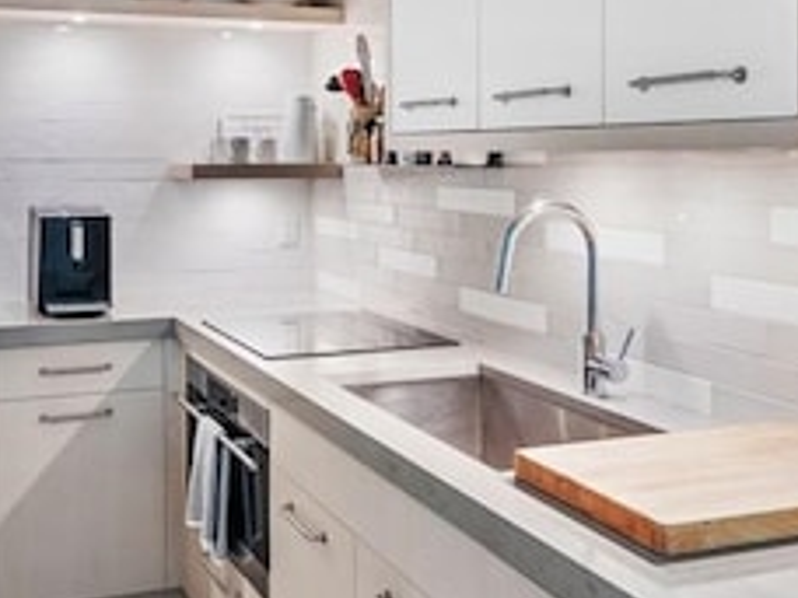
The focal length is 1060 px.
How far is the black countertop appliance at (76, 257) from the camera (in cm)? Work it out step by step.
Edges: (71, 209), (71, 318)
Actual span ≈ 33.1 cm
Span in the image = 318 - 209 = 109 px
Depth = focal length * actual span / span in the image = 1060 * 33.1 / 109 = 321.9 cm
